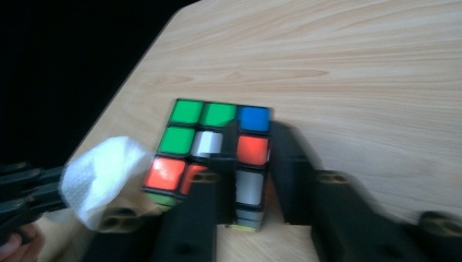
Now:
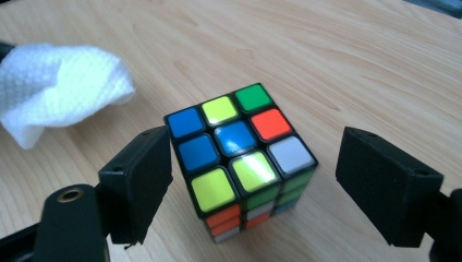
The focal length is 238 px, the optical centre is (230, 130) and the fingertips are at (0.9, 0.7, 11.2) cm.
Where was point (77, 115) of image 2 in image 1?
[114, 190]
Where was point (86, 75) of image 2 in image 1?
[111, 159]
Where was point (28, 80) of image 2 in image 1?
[80, 181]
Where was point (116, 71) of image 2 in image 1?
[128, 146]
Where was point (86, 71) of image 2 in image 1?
[109, 156]
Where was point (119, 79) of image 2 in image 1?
[133, 150]
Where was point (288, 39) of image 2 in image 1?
[262, 43]
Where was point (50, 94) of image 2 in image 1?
[95, 184]
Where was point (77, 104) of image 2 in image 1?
[111, 182]
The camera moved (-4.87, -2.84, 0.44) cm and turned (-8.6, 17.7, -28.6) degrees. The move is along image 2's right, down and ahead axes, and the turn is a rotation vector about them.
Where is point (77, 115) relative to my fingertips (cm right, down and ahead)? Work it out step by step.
In image 1: (114, 190)
Lens distortion: small
Without the rotation = (114, 190) rotated by (8.6, -17.7, 28.6) degrees = (-3, 66)
Disparity in x = -3 - 77 = -80 px
Pixels from centre = -3 - 230 = -233 px
Depth = (focal length × move right - pixels from centre × move ahead) / disparity = (238 × (-4.87) - (-233) × 0.44) / (-80) = (-1159.06 - (-102.52)) / (-80) = -1056.54 / (-80) = 13.2 cm
Right of the camera = (x - centre x) × depth / focal length = (77 - 230) × 13.2 / 238 = -8.5 cm
Down from the camera = (y - centre y) × depth / focal length = (115 - 130) × 13.2 / 238 = -0.8 cm
From the fingertips = (right, down, depth) - fingertips = (-8.5, -0.8, 13.2) - (0.9, 0.7, 11.2) = (-9.4, -1.5, 2.0) cm
Would the fingertips close on that exact spot? no
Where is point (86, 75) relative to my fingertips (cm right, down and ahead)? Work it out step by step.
In image 1: (111, 159)
Lens distortion: small
Without the rotation = (111, 159) rotated by (8.6, -17.7, 28.6) degrees = (9, 29)
Disparity in x = 9 - 86 = -77 px
Pixels from centre = 9 - 230 = -221 px
Depth = (focal length × move right - pixels from centre × move ahead) / disparity = (238 × (-4.87) - (-221) × 0.44) / (-77) = (-1159.06 - (-97.24)) / (-77) = -1061.82 / (-77) = 13.8 cm
Right of the camera = (x - centre x) × depth / focal length = (86 - 230) × 13.8 / 238 = -8.3 cm
Down from the camera = (y - centre y) × depth / focal length = (75 - 130) × 13.8 / 238 = -3.2 cm
From the fingertips = (right, down, depth) - fingertips = (-8.3, -3.2, 13.8) - (0.9, 0.7, 11.2) = (-9.2, -3.9, 2.6) cm
Would the fingertips close on that exact spot? no
